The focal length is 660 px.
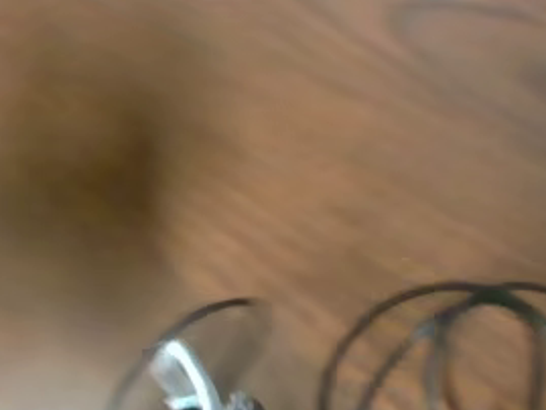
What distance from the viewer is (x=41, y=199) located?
44.7 centimetres

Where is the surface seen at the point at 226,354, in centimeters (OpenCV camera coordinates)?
(-3.0, 9.3, 40.8)

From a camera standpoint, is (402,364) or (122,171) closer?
(402,364)

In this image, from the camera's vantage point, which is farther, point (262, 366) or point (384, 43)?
point (384, 43)

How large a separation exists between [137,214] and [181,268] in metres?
0.050

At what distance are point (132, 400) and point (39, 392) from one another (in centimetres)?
6.1

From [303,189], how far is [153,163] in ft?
0.345

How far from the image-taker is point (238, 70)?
47.9cm

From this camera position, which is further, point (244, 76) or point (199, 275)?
point (244, 76)

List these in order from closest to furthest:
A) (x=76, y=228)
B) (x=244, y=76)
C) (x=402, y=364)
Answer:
(x=402, y=364)
(x=76, y=228)
(x=244, y=76)

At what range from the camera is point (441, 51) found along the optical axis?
479 mm

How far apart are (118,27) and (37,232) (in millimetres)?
169

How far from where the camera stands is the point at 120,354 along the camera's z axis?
0.409 meters

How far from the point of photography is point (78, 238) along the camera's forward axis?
43.6 centimetres

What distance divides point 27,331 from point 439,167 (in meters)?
0.291

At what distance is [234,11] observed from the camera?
19.55 inches

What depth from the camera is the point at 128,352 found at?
0.409 m

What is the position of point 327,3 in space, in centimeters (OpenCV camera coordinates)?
(3.8, -14.8, 49.6)

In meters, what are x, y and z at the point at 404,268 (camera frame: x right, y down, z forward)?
(0.081, 0.041, 0.424)

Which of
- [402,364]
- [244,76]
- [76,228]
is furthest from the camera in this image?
[244,76]

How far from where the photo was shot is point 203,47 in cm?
48.6

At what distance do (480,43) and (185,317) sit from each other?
0.911ft

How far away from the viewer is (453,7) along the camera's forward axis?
1.611ft
